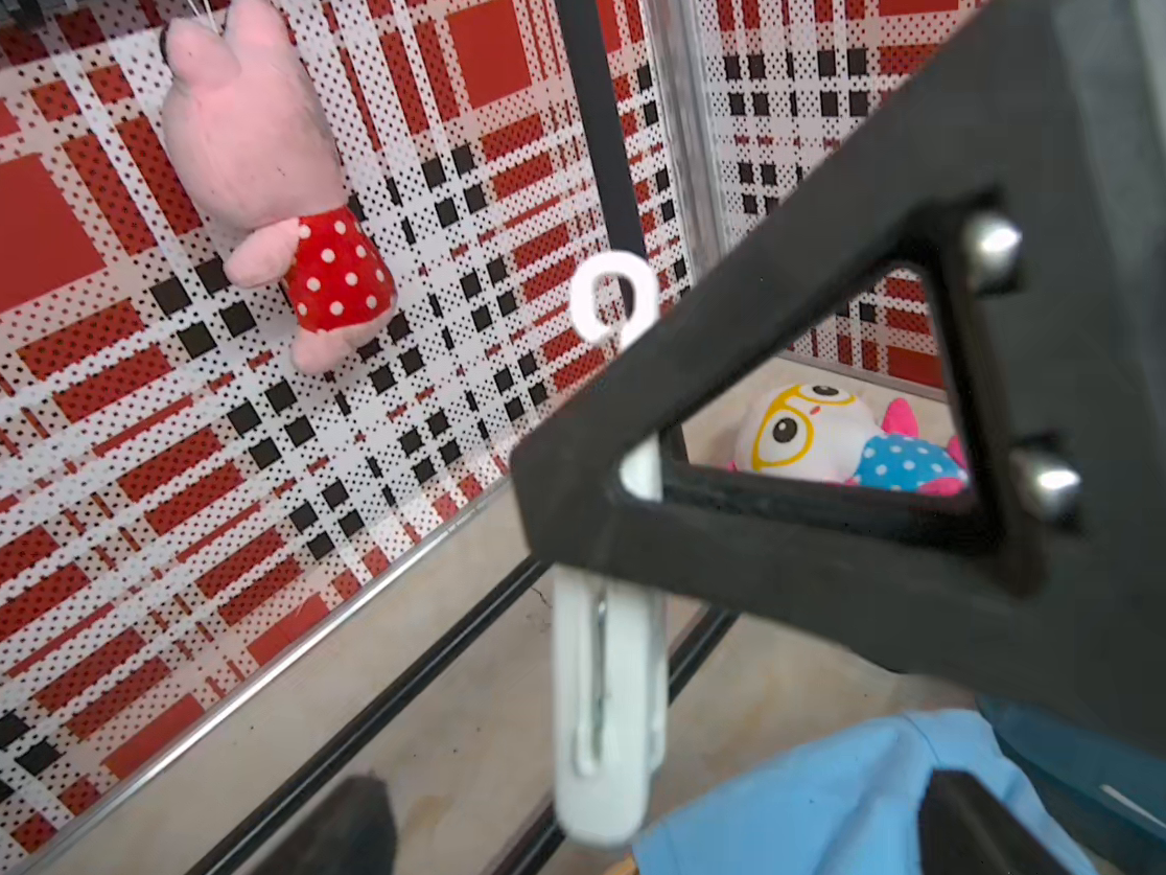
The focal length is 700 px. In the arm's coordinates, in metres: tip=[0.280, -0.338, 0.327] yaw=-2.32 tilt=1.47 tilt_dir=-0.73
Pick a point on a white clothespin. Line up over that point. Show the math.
White clothespin: pixel (609, 634)
Going straight down, the gripper lands at: (651, 810)
Gap right in the image ≈ -0.002 m
Gap up in the image ≈ 0.012 m
Image right, in the arm's axes = (cos(yaw), sin(yaw)) = (cos(-2.32), sin(-2.32)) = (-0.681, -0.732)
Image up, in the arm's axes = (-sin(yaw), cos(yaw)) = (0.732, -0.681)
Move = gap right × image right + gap up × image up = -0.002 × (-0.681, -0.732) + 0.012 × (0.732, -0.681) = (0.010, -0.007) m
Goal = tip + move = (0.280, -0.338) + (0.010, -0.007) = (0.290, -0.345) m
Distance to move = √(0.010² + (-0.007)²) = 0.012 m
Lined up to begin with (within 0.02 m)? 0.012 < 0.02, so yes
